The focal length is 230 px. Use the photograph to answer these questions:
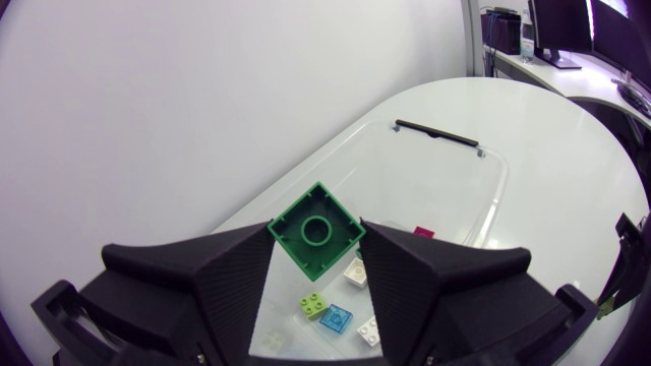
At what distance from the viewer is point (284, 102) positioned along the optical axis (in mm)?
509

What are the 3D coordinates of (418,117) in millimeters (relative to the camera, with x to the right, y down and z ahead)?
(282, -133, 581)

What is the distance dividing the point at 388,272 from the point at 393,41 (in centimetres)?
79.8

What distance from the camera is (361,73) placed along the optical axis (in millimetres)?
633

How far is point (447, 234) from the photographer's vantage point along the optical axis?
0.972 ft

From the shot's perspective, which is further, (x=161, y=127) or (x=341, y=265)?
(x=161, y=127)

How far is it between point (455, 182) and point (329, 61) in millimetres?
442

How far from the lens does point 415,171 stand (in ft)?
0.925

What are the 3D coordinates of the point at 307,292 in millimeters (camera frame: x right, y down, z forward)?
(-12, 179, 291)

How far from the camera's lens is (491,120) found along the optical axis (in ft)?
1.567

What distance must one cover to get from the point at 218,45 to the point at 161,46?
113mm

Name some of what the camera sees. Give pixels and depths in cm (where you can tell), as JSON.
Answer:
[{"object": "green brick", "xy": [316, 231], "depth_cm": 9.7}, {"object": "clear box", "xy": [448, 183]}]

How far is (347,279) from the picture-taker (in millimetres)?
295

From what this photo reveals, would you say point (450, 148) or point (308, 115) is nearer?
point (450, 148)

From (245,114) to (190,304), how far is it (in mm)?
460

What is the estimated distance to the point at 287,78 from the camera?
0.494 metres

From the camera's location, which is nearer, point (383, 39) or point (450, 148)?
point (450, 148)

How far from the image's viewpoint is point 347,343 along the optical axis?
0.771ft
